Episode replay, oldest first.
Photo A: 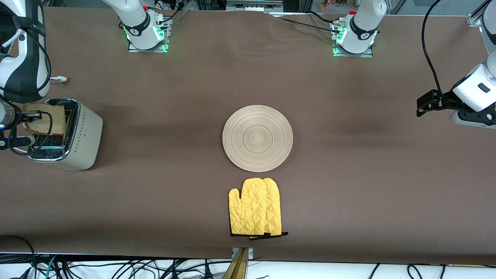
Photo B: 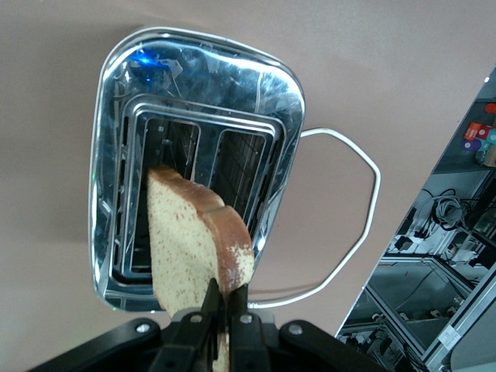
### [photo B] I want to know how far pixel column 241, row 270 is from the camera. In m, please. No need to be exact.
0.15 m

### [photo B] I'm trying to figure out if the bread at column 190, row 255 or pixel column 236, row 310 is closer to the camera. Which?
pixel column 236, row 310

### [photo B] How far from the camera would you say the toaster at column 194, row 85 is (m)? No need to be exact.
0.20 m

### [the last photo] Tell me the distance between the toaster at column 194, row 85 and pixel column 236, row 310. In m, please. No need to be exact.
0.14 m

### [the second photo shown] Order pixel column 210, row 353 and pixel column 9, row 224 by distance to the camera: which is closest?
pixel column 210, row 353

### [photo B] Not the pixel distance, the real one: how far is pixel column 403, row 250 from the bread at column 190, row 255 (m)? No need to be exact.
1.98 m

